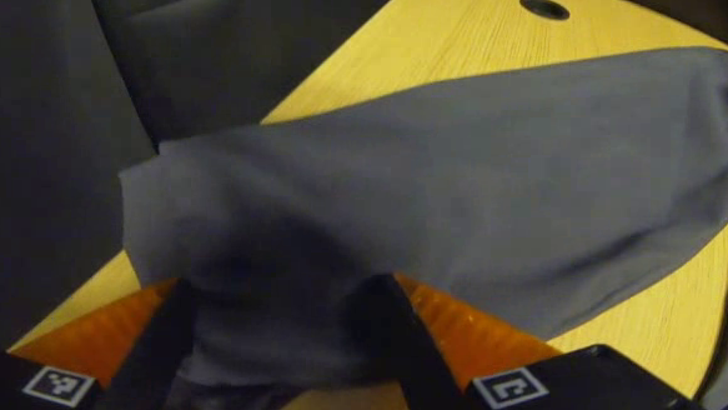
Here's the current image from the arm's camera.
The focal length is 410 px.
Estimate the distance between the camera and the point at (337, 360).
About 5.5 inches

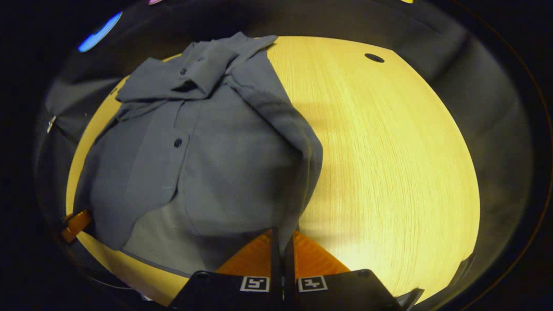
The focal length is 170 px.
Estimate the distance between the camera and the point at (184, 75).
About 8.6 inches

